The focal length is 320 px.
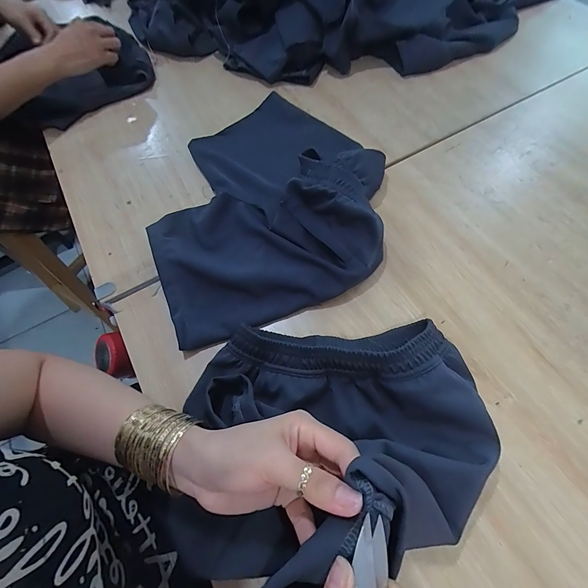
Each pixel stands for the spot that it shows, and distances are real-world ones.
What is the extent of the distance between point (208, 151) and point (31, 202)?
1.330ft

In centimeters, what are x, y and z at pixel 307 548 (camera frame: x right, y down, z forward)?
(0.8, 14.7, 18.4)

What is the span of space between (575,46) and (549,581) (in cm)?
92.5

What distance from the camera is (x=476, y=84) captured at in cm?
61.7

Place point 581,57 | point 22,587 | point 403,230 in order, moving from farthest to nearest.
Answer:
point 581,57 > point 403,230 > point 22,587

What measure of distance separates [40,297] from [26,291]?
0.061 meters

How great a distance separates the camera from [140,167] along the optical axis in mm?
577

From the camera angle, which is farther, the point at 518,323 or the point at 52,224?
the point at 52,224

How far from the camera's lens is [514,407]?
0.361 m

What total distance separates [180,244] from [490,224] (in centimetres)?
45.9

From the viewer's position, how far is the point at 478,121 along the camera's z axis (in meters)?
0.575

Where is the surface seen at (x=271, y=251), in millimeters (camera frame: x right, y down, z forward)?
(-32, -59, 451)

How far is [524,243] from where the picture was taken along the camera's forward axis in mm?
457

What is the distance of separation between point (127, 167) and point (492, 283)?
63.3 centimetres

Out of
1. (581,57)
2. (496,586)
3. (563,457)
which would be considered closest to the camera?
(496,586)

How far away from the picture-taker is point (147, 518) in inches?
12.55

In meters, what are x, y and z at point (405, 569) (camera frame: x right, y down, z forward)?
(0.105, 0.258, 0.299)

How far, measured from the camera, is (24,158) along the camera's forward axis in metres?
0.630

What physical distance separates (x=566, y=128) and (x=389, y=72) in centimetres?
33.7

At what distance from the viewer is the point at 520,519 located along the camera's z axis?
0.312 m

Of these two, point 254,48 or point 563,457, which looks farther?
point 254,48

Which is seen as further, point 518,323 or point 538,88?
point 538,88

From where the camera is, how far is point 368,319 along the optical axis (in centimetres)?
41.7
